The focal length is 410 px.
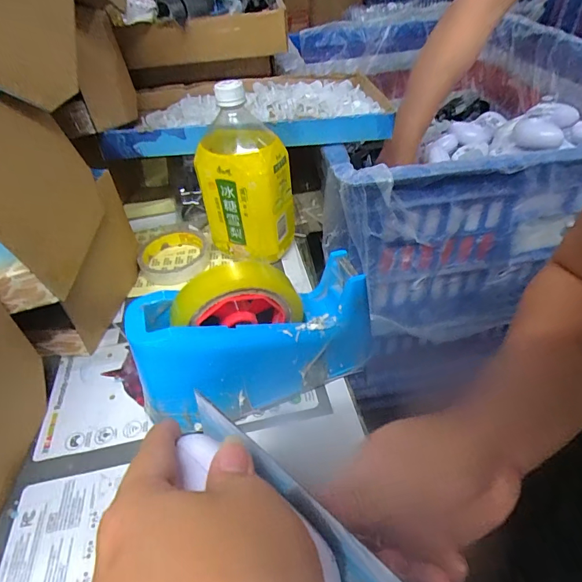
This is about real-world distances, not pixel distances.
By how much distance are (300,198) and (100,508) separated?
0.468m

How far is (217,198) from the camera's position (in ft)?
1.519

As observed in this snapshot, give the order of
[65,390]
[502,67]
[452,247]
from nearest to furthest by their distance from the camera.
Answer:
[65,390] < [452,247] < [502,67]

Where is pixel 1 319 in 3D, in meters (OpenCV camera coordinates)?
(-0.239, 0.023, 0.338)

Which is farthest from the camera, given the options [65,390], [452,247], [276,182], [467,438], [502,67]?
[502,67]

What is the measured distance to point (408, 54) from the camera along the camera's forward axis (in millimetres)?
1173

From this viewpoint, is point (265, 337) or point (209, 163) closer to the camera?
point (265, 337)

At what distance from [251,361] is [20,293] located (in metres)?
0.197

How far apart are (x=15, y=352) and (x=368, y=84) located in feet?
1.839

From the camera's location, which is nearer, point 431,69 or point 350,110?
point 350,110

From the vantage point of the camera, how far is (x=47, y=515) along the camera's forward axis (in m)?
0.307

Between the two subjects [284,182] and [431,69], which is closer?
[284,182]

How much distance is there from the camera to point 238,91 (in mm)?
407

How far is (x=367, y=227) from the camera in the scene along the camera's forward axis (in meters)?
0.500

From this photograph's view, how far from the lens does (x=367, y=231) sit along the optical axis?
50.5 cm

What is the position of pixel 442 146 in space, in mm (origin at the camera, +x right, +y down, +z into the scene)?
(270, -258, 732)

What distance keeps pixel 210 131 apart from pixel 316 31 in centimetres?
74.0

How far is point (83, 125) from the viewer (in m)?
0.464

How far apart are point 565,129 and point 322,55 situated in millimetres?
659

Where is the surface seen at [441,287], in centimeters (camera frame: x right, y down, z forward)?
(22.1, -0.6, 60.3)

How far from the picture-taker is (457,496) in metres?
0.223

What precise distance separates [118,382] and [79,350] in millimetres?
60

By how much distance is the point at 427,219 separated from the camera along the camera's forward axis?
1.696 feet
